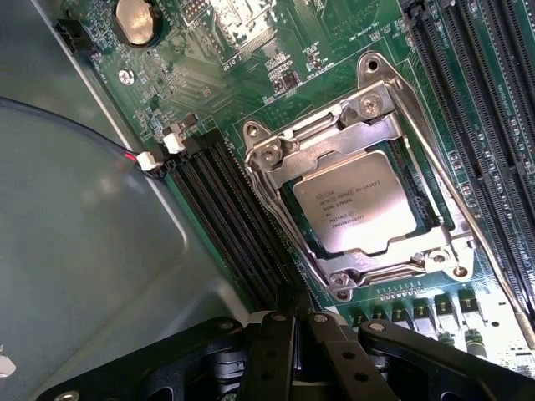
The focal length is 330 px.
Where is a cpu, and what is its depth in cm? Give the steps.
Location: (355, 203)
Endpoints: (312, 228), (402, 187)
Apparent size = sqrt((402 - 312)^2 + (228 - 187)^2) = 99 px
Physical size ≈ 4.3 cm
Distance = focal length * physical size / apparent size = 330 * 4.3 / 99 = 14.3 cm
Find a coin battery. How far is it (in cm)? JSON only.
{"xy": [136, 21], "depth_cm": 14.3}
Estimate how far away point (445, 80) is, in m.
0.11
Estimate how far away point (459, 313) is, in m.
0.15
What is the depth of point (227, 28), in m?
0.14
